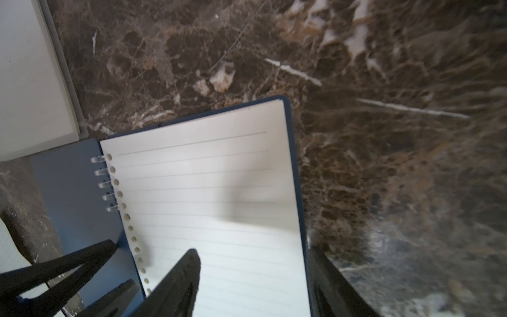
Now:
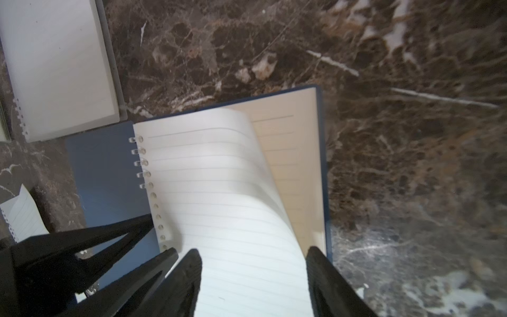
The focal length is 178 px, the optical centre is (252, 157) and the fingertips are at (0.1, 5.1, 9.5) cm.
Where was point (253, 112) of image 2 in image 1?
[218, 127]
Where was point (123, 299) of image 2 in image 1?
out of view
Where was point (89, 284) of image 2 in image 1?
out of view
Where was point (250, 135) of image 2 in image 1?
[218, 153]
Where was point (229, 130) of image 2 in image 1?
[195, 148]
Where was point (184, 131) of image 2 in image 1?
[151, 148]
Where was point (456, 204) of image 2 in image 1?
[431, 223]
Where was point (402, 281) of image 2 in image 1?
[380, 304]
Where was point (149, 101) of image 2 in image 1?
[108, 117]
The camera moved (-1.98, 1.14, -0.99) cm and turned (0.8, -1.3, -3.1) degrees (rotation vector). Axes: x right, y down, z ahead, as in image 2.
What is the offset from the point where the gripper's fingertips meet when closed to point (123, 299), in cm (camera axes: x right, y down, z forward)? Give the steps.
Same point in image 1: out of view, so can't triangulate
Depth ≈ 11.4 cm
Right of the camera ≈ -8.3 cm
Down from the camera ≈ 8.5 cm
Offset = (right, down, depth) - fingertips = (-8.3, 8.5, 11.4) - (0.1, 5.1, 9.5) = (-8.4, 3.4, 1.9) cm
Would closing now pinch that exact spot? no
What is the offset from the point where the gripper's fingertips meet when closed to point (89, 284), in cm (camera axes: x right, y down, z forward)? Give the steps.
Same point in image 1: out of view, so can't triangulate
Depth ≈ 15.3 cm
Right of the camera ≈ -14.0 cm
Down from the camera ≈ 10.2 cm
Offset = (right, down, depth) - fingertips = (-14.0, 10.2, 15.3) - (0.1, 5.1, 9.5) = (-14.1, 5.1, 5.8) cm
Would closing now pinch that exact spot? no
